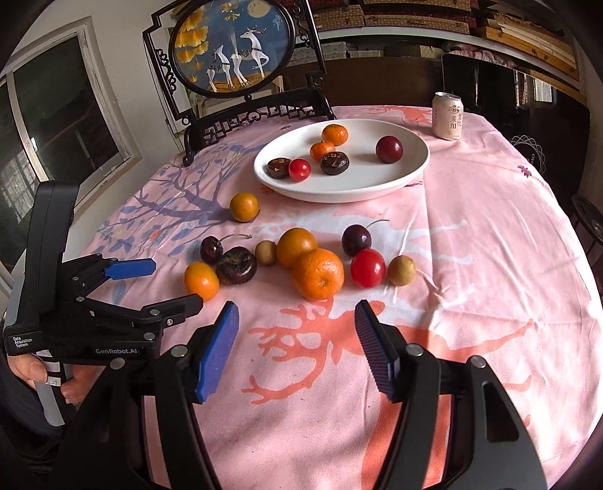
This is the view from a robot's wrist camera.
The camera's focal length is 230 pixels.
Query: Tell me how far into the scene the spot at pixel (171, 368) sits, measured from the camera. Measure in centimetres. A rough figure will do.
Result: roughly 6 centimetres
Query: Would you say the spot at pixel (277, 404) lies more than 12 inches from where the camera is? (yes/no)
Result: no
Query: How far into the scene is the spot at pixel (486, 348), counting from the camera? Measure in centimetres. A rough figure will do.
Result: roughly 12 centimetres
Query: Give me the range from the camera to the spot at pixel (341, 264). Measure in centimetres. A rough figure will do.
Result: roughly 18 centimetres
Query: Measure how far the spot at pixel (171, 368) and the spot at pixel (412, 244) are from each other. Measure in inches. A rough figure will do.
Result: roughly 8 inches
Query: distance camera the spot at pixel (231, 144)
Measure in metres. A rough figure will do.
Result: roughly 0.51 metres
